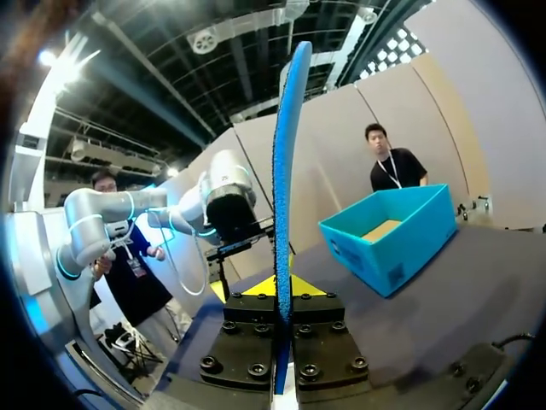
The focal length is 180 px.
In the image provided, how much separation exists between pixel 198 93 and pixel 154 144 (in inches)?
89.91

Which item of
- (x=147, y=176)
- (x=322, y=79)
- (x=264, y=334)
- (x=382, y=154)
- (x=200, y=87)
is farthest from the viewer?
(x=147, y=176)

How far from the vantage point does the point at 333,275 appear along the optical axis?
52.6 cm

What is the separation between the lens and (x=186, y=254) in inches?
68.49

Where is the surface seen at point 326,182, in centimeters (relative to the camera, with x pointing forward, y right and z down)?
(182.1, 42.7, -28.8)

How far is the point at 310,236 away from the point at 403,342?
1571 millimetres

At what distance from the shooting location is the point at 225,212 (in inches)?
10.01

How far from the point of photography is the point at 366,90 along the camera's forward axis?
1.496 meters

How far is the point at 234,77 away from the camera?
12.553 feet

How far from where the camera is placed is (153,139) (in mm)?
4302

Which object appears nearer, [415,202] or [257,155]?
[415,202]

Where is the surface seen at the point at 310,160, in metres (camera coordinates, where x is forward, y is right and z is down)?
(1.784, 0.264, -0.512)

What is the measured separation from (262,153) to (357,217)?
1.233 metres

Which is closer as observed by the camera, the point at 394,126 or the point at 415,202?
the point at 415,202

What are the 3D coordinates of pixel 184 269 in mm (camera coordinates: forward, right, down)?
(1727, -1137, 671)

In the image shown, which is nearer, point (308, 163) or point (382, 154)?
point (382, 154)

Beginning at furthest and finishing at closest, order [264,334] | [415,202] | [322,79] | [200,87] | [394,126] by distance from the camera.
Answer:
[322,79] → [200,87] → [394,126] → [415,202] → [264,334]

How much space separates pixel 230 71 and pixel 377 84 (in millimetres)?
3992

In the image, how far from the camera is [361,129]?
5.350 feet

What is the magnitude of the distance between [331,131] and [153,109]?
453.2cm

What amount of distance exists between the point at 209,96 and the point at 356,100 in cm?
449.6

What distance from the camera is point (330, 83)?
479.9 centimetres

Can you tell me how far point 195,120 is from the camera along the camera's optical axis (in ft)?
16.054
